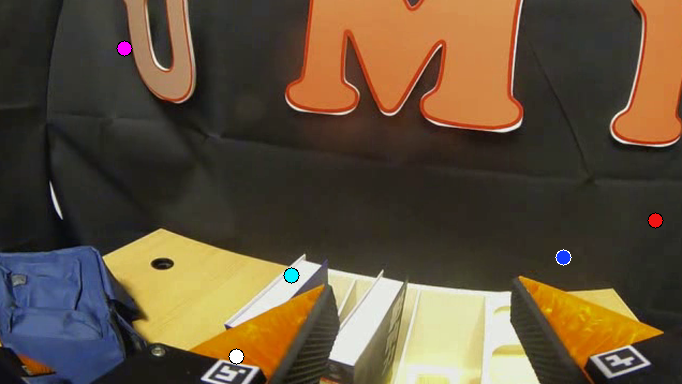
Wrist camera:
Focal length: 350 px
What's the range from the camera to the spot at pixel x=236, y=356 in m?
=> ~0.098 meters
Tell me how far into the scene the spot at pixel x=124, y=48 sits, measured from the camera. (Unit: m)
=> ~0.564 meters
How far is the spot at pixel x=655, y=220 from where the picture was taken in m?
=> ~0.424 meters
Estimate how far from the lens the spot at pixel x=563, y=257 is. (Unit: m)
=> ~0.524 meters
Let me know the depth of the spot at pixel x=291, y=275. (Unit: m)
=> ~0.346 meters
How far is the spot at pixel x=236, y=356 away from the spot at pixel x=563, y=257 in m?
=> ~0.612 meters
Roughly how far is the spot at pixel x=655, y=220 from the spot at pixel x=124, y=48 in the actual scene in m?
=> ~1.109 meters
